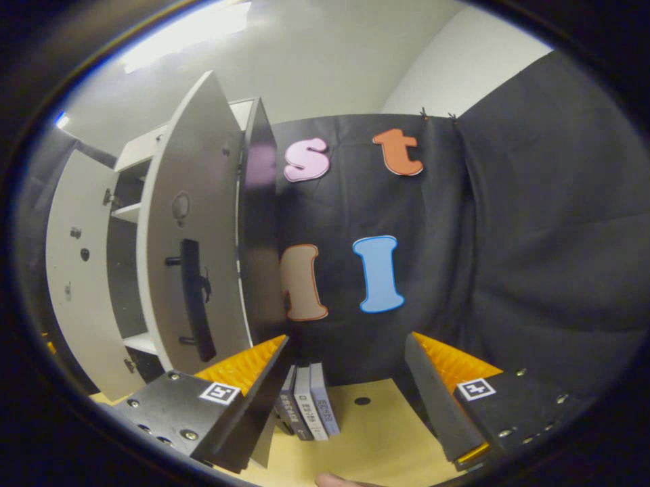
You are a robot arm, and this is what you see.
### What's the z-distance of the point at (269,271) from the camera in centimetres? Just the number.
59.0

### Say which is nearer to the lens: the point at (402,132) or the point at (459,354).
point at (459,354)

### I want to know how far the point at (300,201) is from the camera. (Unit: centimetres) Just the number.
82.3

### What's the spatial distance between the point at (420,281) and the point at (402,132) in centimetres? Just the number.
75.5

### Has the point at (252,225) got more than 98 cm of space between it and the camera? True or false?
false

### Tell me whether the point at (420,281) is closer to the camera than the point at (530,272). True or false?
false

### How far is it from the point at (300,201) over to the point at (252,225) in centimetres? Just the number.
38.5

